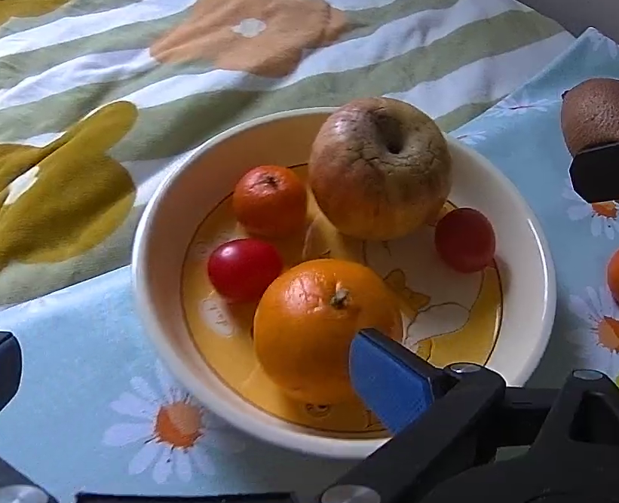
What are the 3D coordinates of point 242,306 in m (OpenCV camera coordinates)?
(-0.031, 0.026, 0.265)

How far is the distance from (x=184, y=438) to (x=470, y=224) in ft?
0.55

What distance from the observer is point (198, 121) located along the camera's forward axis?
0.62 meters

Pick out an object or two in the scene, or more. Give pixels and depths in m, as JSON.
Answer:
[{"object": "cream bowl", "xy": [537, 284], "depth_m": 0.254}, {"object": "mandarin", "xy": [270, 201], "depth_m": 0.275}, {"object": "wrinkled apple", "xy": [379, 171], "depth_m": 0.249}]

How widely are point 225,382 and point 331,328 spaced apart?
0.197ft

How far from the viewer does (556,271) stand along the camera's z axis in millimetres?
297

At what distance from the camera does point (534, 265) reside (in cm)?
26.0

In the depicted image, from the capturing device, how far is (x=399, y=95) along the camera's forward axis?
26.78 inches

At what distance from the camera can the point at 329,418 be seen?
23.1 cm

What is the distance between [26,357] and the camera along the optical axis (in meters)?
0.24

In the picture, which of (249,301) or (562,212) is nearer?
(249,301)

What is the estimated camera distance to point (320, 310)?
0.21 meters

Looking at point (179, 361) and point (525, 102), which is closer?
point (179, 361)

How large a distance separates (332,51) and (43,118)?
39.6 centimetres

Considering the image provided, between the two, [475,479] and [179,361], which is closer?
[475,479]

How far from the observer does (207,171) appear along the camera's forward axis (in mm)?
292

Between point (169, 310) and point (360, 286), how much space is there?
3.46 inches

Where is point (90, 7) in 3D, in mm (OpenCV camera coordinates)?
(-342, -395, 797)
